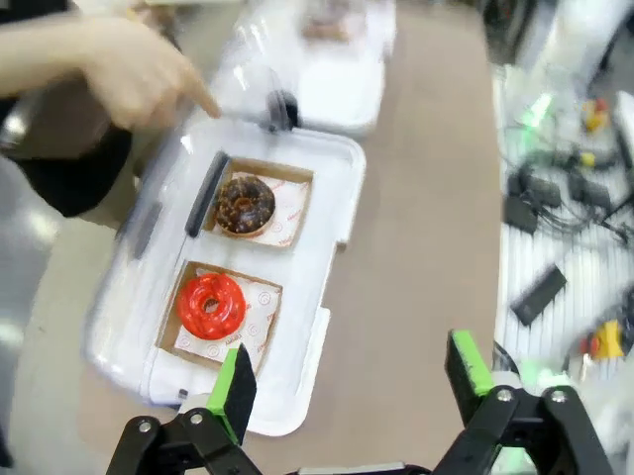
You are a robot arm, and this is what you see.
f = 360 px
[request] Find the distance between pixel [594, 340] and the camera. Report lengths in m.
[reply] Approximately 0.542 m.
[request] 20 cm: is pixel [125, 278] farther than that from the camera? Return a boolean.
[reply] true
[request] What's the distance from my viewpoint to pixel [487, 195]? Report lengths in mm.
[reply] Around 555 mm.
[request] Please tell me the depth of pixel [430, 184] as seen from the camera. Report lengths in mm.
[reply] About 562 mm from the camera.
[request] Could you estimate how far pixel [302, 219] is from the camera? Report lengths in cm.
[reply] About 52.7 cm.
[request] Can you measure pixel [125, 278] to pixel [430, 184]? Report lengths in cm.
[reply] About 46.4 cm apart.
